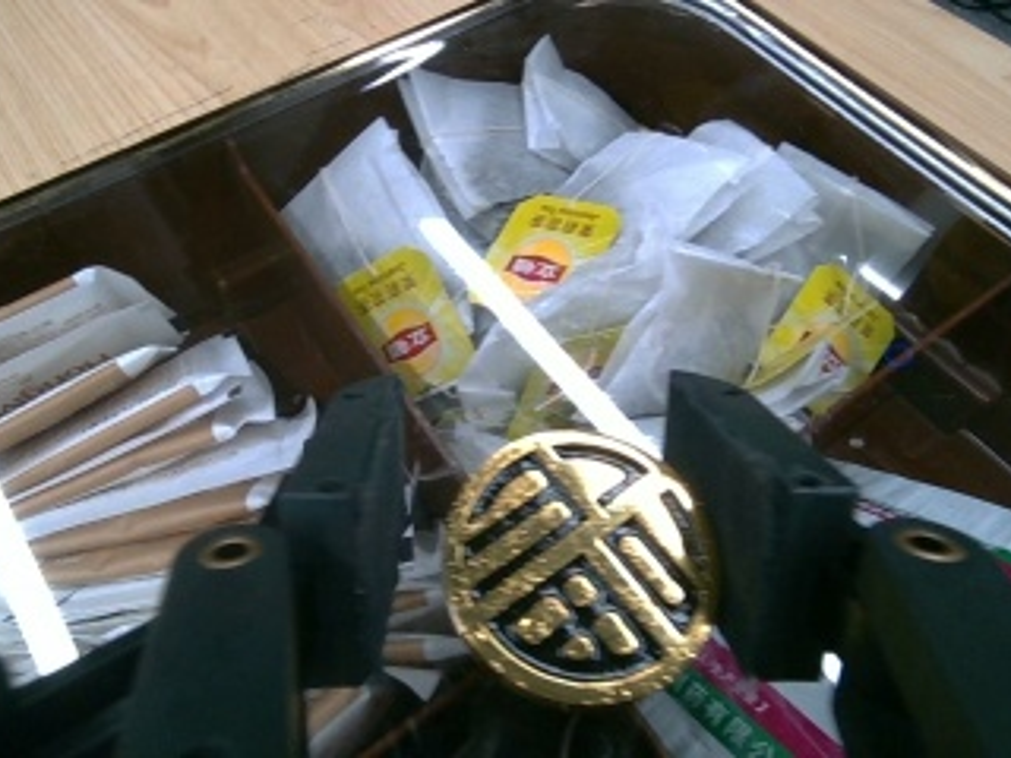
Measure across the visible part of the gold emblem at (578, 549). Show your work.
Actual size ≈ 2.9 cm
Opposite edges: (578, 431), (578, 702)
Size in pixels = 702 - 431 = 271 px
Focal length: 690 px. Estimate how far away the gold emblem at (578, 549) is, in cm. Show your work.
Depth = focal length × actual size / size in pixels = 690 × 2.9 / 271 = 7.4 cm
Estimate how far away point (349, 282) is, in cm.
16.1
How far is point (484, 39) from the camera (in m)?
0.178
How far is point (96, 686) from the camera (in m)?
0.061
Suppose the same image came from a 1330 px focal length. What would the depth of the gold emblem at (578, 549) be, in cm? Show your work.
Depth = focal length × actual size / size in pixels = 1330 × 2.9 / 271 = 14.2 cm
